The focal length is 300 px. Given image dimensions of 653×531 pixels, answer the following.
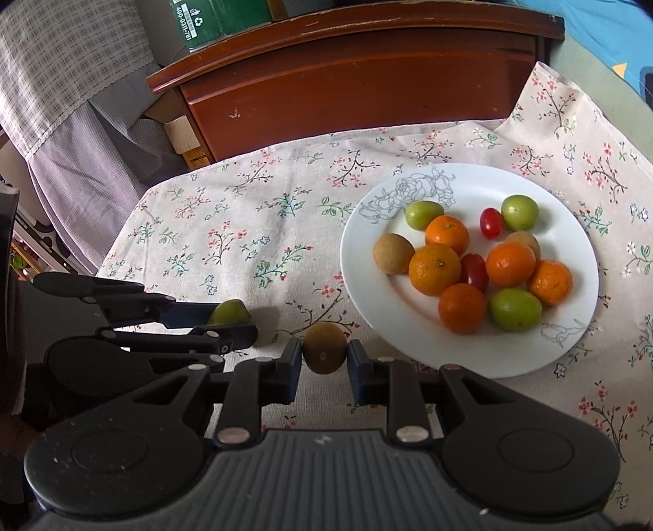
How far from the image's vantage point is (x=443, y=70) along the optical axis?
0.259 metres

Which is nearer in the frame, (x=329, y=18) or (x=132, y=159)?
(x=329, y=18)

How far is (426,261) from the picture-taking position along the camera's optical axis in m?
0.182

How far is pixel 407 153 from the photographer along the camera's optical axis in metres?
0.311

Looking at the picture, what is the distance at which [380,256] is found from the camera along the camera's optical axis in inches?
8.12

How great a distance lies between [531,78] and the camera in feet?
0.681

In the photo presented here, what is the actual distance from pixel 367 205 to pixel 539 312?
16.2cm

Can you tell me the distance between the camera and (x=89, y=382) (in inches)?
3.37

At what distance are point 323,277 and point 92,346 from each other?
0.170m

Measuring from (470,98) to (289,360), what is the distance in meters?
0.343

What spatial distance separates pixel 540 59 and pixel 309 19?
26.2 cm

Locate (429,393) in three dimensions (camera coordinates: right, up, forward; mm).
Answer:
(33, -36, 85)

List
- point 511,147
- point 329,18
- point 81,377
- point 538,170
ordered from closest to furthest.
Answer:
point 81,377 < point 329,18 < point 538,170 < point 511,147

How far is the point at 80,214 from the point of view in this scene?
1.624 ft

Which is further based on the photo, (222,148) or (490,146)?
(222,148)

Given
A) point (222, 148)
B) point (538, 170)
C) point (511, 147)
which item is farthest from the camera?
point (222, 148)

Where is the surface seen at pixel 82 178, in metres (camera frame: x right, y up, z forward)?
(-0.484, 0.195, 0.449)

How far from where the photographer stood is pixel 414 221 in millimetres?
226

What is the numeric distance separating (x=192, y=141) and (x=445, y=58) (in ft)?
1.497

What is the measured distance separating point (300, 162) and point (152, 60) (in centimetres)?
55.1

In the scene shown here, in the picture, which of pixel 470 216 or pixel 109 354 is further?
pixel 470 216

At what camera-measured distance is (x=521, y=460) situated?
4.2 centimetres

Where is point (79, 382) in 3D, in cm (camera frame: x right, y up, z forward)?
(-9.1, -4.0, 8.2)
